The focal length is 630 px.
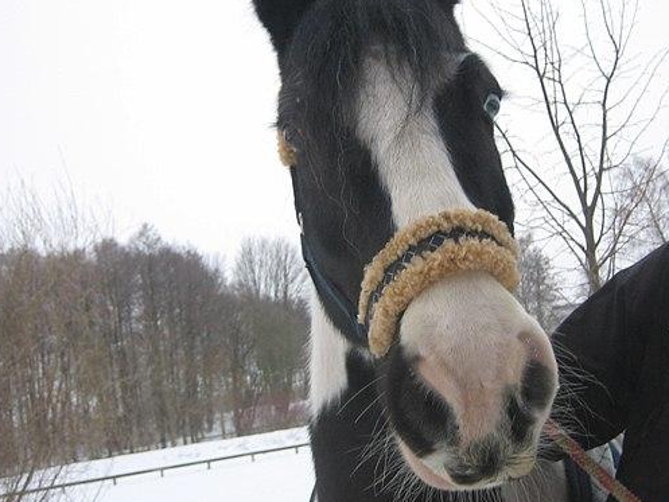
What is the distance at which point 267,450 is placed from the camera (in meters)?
27.2

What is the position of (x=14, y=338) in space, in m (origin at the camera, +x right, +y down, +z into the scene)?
(-3.46, 0.95, 7.17)

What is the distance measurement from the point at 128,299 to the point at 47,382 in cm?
4121

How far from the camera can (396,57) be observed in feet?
6.22

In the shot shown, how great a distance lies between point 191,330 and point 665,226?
3915cm

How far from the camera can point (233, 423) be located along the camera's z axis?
41.8 meters

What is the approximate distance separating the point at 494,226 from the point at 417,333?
1.18 feet

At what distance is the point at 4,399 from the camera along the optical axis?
7188 millimetres

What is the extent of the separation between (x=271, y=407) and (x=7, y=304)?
32.4 meters

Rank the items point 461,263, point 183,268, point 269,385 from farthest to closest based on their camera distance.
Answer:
1. point 183,268
2. point 269,385
3. point 461,263

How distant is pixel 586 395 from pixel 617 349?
18cm

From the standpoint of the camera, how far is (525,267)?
19.8 feet

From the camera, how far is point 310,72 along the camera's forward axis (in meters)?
1.96

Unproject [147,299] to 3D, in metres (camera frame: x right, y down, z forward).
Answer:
(-13.82, 3.58, 48.27)

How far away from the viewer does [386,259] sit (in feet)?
5.18

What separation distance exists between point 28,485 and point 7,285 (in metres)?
2.26

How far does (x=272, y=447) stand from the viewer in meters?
28.5

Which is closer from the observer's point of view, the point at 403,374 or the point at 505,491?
the point at 403,374

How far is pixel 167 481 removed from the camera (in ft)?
78.2

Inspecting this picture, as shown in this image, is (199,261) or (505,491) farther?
(199,261)

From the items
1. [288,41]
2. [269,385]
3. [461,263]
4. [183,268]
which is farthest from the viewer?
[183,268]

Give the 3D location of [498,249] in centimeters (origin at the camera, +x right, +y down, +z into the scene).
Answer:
(40, 0, 150)

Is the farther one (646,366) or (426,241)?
(646,366)
